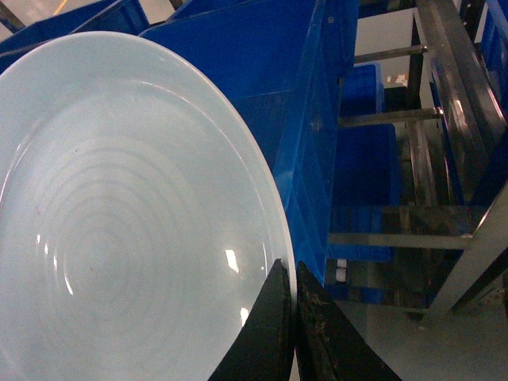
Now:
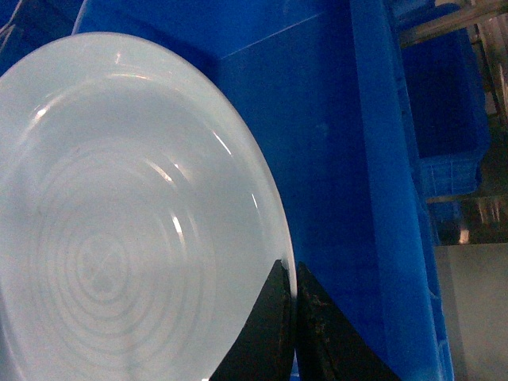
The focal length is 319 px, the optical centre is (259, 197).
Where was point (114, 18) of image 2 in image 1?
hidden
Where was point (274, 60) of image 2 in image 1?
[260, 107]
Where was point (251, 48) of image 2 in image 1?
[246, 96]
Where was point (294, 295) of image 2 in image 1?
on the gripper
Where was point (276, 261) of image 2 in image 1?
on the gripper
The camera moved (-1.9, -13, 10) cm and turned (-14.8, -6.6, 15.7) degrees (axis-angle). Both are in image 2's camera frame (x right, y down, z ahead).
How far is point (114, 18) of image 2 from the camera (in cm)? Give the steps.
Match in image 1: hidden, so can't triangulate
Depth ≈ 39.1 cm
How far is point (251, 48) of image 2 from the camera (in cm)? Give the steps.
Match in image 1: (246, 96)
Lens distortion: small
With the camera's turn undone = (246, 96) rotated by (14.8, 6.6, -15.7) degrees = (241, 0)
Shift in y = 0 - 48 = -48 px
Pixels from centre = 0 - 197 = -197 px
Depth = (focal length · move down - pixels from centre · move ahead) / shift = (319 · (-13) - (-197) · 10) / (-48) = (-4147 - (-1970)) / (-48) = -2177 / (-48) = 45.4 cm
